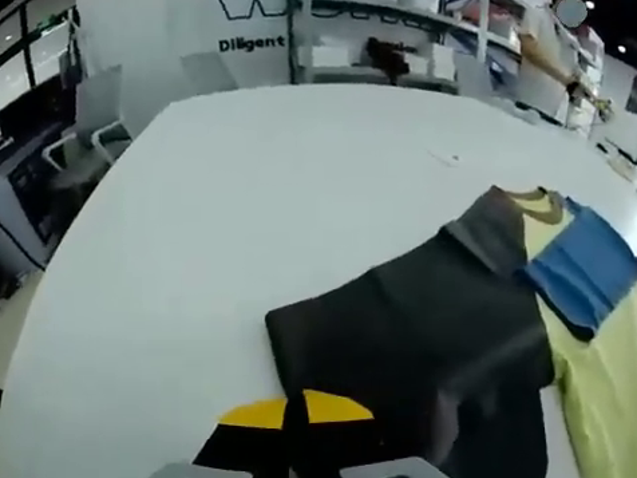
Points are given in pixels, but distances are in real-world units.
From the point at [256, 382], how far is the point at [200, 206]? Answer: 0.182 m
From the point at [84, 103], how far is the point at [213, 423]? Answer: 1.941 m
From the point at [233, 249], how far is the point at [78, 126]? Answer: 1.826 m
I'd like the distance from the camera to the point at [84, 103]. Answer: 1.139 m
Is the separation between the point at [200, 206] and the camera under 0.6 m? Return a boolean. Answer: true
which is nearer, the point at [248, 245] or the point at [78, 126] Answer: the point at [248, 245]
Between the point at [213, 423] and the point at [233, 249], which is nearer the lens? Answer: the point at [213, 423]
